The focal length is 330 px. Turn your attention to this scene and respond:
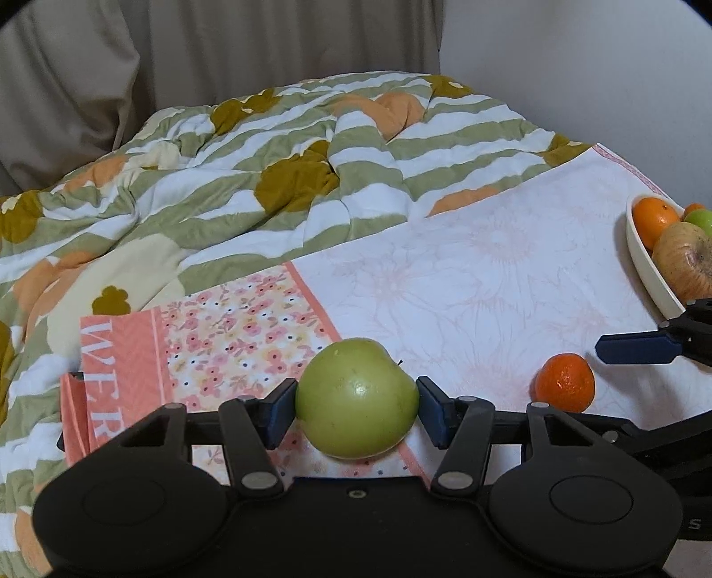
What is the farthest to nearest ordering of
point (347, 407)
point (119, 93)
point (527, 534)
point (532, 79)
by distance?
1. point (532, 79)
2. point (119, 93)
3. point (347, 407)
4. point (527, 534)

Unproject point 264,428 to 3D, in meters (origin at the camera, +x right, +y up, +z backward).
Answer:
(-0.031, -0.040, -0.104)

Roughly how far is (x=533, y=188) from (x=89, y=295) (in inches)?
25.02

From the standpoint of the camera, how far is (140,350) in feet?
0.642

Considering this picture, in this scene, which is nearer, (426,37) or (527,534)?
(527,534)

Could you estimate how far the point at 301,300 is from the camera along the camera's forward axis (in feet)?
0.728

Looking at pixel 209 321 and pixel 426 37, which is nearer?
pixel 209 321

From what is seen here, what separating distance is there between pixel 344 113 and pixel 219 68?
66.3cm

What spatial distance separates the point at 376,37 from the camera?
1026 mm

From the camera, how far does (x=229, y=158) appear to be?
0.656 m

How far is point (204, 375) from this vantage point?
18.5 cm

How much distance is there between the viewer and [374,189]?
494 millimetres

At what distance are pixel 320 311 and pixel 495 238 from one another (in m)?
0.147

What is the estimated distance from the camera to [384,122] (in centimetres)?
67.7

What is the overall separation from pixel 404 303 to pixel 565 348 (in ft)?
0.365

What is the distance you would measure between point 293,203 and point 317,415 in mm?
483

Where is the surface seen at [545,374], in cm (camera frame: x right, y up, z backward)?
(10.0, -3.4, -15.5)

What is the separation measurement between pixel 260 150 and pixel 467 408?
71.4cm

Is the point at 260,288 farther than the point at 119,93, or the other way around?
the point at 119,93

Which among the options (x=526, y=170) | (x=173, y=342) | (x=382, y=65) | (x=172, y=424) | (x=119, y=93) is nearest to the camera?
(x=172, y=424)

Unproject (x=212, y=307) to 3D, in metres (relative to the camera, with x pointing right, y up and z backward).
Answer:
(-0.105, 0.002, -0.225)

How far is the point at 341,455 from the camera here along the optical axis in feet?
0.425

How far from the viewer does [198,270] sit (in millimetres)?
472
